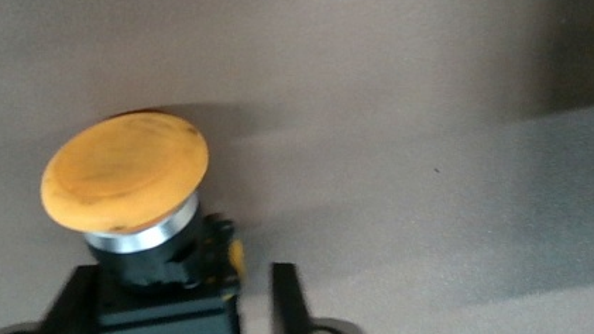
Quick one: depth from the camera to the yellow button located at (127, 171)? 12 cm
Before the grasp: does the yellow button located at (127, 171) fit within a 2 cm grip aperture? No
